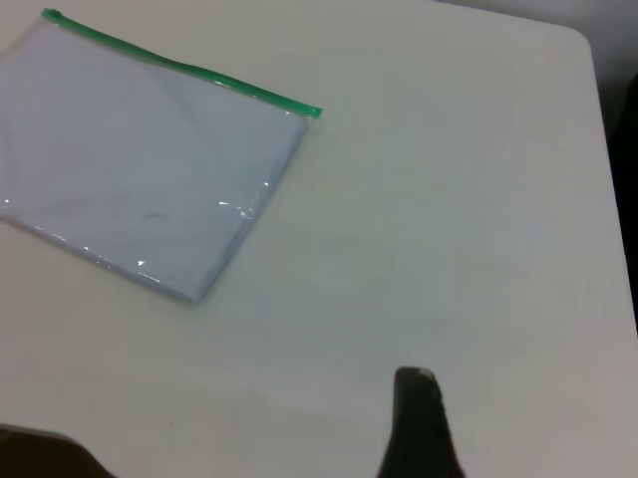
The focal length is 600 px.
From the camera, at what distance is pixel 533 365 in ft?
1.540

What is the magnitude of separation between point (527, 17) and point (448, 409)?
492mm

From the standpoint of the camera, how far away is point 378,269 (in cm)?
50.1

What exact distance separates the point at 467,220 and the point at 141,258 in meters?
0.280

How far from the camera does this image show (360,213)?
52.9cm

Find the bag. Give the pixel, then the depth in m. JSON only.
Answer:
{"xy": [141, 169], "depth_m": 0.533}

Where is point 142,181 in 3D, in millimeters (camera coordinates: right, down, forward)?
(-148, -54, 526)

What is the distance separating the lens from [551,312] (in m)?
0.495

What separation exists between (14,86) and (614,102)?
0.686 m

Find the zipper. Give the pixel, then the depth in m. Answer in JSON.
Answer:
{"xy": [190, 70], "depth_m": 0.599}

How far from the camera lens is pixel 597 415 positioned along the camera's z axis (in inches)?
17.82

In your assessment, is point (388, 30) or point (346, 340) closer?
point (346, 340)

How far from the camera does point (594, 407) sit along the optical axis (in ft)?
1.495

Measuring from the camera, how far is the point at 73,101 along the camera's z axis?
22.29 inches

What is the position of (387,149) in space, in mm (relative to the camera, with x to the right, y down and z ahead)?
(69, -89, 570)

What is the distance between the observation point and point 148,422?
0.422 meters

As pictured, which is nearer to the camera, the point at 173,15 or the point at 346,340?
the point at 346,340

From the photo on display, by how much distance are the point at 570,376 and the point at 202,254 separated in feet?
0.992
